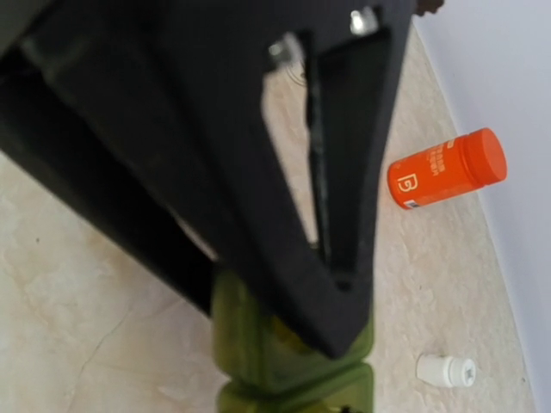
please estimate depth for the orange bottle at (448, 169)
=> ~38.1 centimeters
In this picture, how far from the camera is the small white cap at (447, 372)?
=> ~36.7 centimeters
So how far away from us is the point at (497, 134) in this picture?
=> ~57.1 centimeters
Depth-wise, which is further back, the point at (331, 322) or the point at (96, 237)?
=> the point at (96, 237)
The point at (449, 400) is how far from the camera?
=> ~41.8 centimeters
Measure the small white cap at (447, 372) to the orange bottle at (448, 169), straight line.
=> ~18.4 centimeters
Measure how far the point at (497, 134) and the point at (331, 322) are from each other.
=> ~59.2 centimeters
